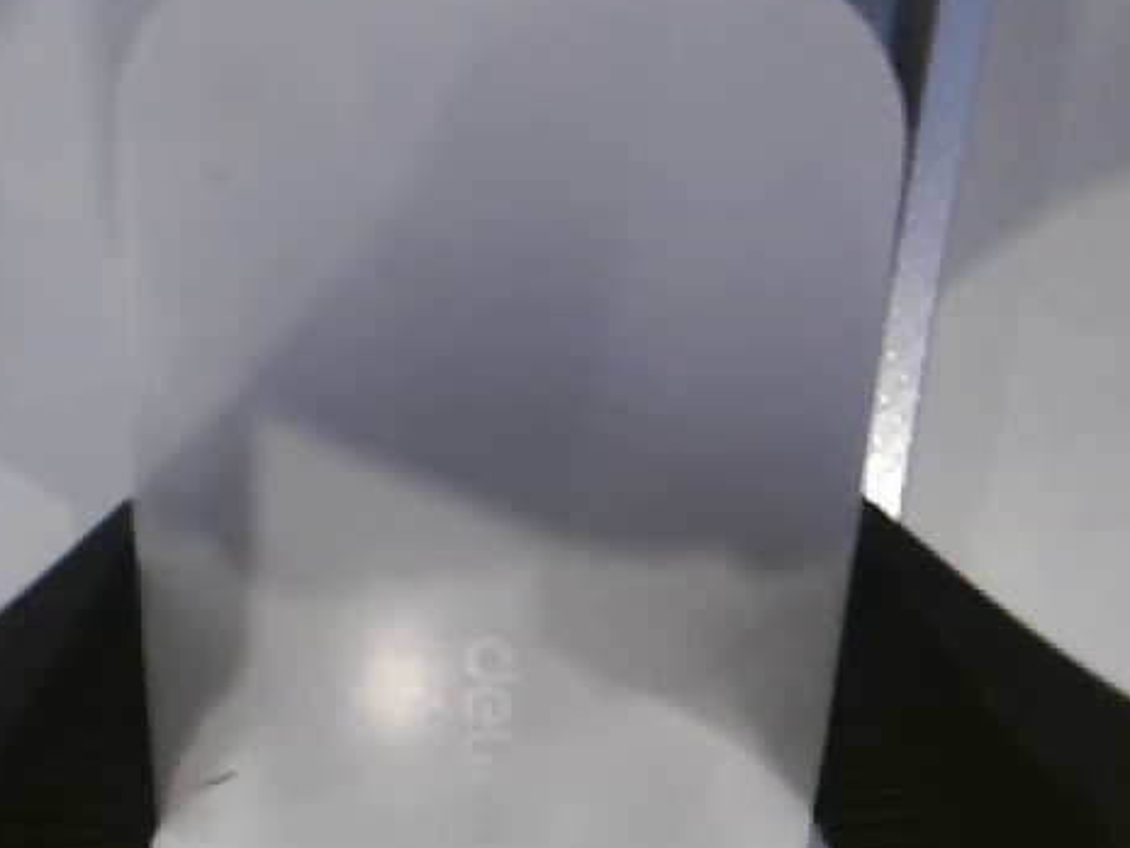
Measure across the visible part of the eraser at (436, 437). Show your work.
True size ~ 5.7 cm
Edges: (159, 437), (863, 437)
Size in the image = 863 - 159 = 704 px
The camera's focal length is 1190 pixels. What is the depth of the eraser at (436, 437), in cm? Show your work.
Depth = focal length * true size / size in the image = 1190 * 5.7 / 704 = 9.6 cm
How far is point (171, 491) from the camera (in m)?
0.098
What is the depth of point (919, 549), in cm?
10.2
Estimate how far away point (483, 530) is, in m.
0.099
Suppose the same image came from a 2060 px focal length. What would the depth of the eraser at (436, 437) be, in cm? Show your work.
Depth = focal length * true size / size in the image = 2060 * 5.7 / 704 = 16.7 cm
